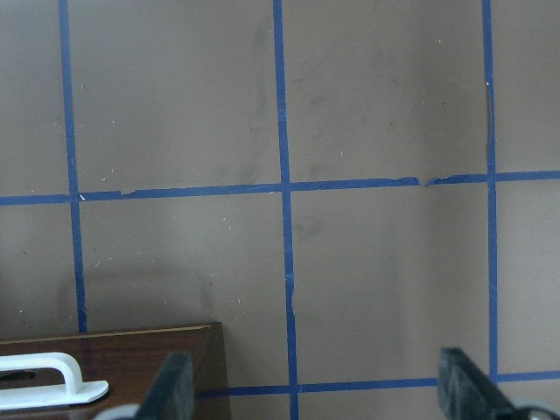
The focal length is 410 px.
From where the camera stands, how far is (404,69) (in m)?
0.463

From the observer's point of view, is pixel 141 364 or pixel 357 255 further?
pixel 357 255

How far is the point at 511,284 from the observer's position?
18.91 inches

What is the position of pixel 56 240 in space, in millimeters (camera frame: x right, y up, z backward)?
(-262, -34, -473)

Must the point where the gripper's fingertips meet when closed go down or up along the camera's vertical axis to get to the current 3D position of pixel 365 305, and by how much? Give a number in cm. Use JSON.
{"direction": "down", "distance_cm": 5.4}

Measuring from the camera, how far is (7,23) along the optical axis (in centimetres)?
45.8

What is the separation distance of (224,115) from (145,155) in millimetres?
102

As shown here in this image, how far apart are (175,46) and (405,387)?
481 mm

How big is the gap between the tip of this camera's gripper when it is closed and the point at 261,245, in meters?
0.317

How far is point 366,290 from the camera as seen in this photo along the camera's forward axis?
0.479 m

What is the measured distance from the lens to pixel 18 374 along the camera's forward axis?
36.7 centimetres

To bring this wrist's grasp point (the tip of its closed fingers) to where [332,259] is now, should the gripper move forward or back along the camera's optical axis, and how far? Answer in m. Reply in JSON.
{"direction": "forward", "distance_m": 0.316}

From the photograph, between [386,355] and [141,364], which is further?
[386,355]

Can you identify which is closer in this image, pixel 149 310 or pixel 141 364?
pixel 141 364

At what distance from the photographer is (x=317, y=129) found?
467mm

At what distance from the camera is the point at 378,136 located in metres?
0.468

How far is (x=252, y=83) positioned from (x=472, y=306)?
0.367 metres

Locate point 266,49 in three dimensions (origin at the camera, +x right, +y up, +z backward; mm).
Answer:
(-16, 184, -461)

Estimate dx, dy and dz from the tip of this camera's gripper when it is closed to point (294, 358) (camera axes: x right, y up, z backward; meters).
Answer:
(0.004, -0.117, -0.323)

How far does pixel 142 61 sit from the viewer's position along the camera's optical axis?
1.513ft

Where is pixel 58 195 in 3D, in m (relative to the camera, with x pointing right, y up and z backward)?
(-0.258, 0.018, -0.470)

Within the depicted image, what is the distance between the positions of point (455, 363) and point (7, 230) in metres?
0.508

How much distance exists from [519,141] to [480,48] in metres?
0.116

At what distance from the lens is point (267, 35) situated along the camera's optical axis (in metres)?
0.460

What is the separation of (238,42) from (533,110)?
1.142 feet
